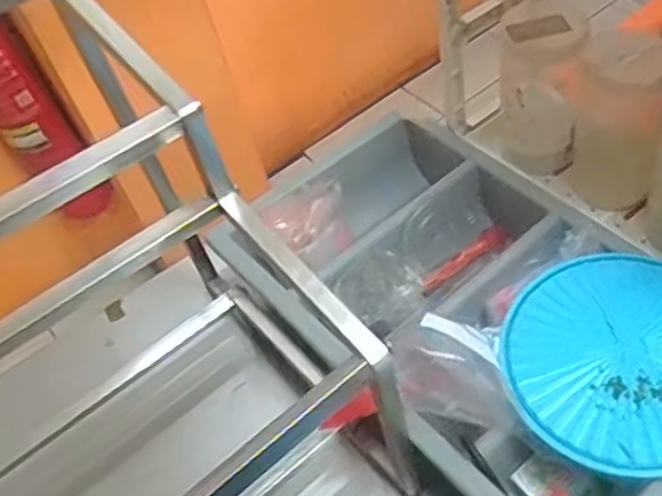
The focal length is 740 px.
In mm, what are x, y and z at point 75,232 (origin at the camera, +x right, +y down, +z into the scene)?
(-540, -36, 1698)

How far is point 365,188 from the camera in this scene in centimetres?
85.5

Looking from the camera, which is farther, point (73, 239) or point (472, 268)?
point (73, 239)

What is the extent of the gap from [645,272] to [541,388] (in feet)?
0.496

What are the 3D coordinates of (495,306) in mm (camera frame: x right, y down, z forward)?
(158, 56, 690)

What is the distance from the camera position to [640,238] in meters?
0.722

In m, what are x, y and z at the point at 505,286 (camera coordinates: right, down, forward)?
(0.170, 0.038, 0.702)

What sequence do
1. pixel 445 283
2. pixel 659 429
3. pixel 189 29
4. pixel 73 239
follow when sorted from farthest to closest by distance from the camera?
pixel 73 239 > pixel 189 29 > pixel 445 283 > pixel 659 429

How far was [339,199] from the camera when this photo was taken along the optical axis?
2.679ft

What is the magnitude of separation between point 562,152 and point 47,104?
41.15 inches

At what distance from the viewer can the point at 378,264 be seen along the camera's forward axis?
2.317 ft

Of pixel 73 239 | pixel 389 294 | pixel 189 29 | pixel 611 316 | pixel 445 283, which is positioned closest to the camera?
pixel 611 316

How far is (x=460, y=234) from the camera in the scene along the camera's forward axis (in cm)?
79.3

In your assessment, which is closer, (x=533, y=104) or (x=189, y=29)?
(x=533, y=104)

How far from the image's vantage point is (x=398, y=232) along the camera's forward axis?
29.69 inches

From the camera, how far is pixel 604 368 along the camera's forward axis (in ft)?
1.908

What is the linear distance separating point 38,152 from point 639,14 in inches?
46.41

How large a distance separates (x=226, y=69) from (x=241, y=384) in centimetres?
92.9

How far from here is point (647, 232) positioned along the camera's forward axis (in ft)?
2.346

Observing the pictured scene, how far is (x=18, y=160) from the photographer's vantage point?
158.1 centimetres

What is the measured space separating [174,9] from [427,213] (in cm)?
90.5

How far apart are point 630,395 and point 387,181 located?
0.402 metres

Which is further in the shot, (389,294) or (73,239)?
(73,239)
